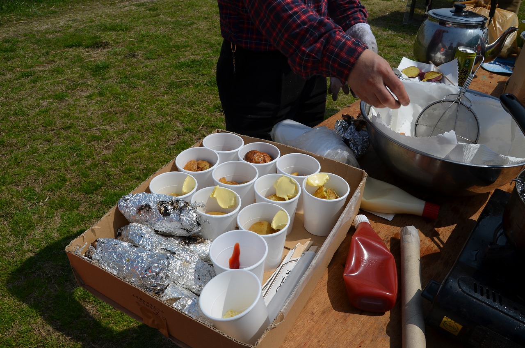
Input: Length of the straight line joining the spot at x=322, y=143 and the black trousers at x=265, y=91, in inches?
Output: 9.6 inches
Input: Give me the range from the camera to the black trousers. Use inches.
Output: 40.3 inches
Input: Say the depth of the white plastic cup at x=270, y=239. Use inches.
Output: 24.5 inches
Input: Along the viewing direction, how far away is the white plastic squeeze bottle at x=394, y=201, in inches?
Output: 29.7 inches
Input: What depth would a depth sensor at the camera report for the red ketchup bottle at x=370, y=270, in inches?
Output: 24.7 inches
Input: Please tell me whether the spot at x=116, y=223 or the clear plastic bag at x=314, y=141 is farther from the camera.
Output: the clear plastic bag at x=314, y=141
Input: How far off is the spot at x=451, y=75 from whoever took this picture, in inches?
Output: 39.9 inches
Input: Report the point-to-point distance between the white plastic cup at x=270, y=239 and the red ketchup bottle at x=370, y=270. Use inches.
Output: 6.0 inches
